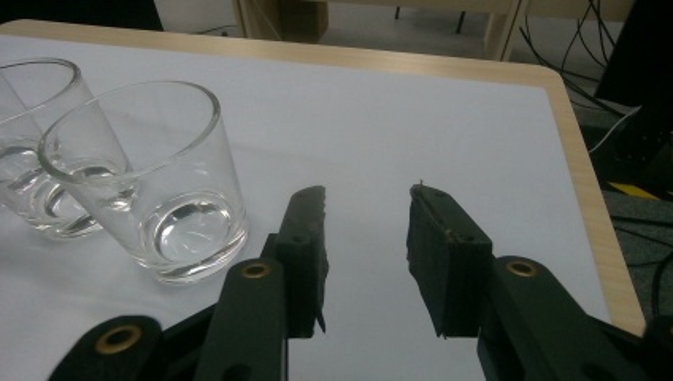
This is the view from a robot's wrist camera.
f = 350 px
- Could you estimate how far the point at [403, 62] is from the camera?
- Approx. 40.3 centimetres
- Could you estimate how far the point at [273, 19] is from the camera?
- Approx. 187.2 centimetres
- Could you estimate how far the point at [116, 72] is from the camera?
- Approx. 36.8 centimetres
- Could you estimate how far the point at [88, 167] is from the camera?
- Approx. 16.5 centimetres
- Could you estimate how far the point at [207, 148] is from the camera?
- Approx. 14.3 centimetres
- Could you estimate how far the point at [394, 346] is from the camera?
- Approx. 16.3 centimetres
